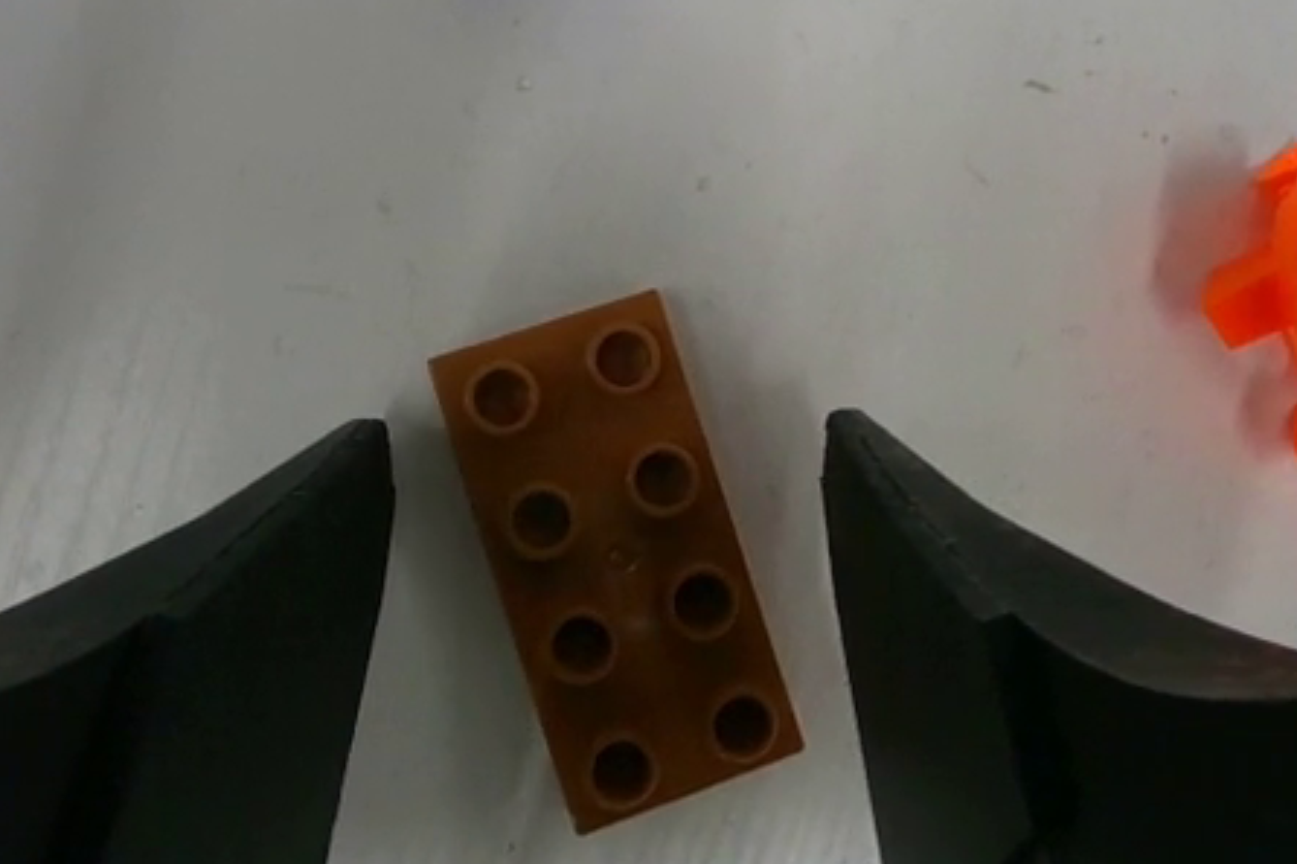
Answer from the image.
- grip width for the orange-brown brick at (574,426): 3.1 cm
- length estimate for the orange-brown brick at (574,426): 6.2 cm
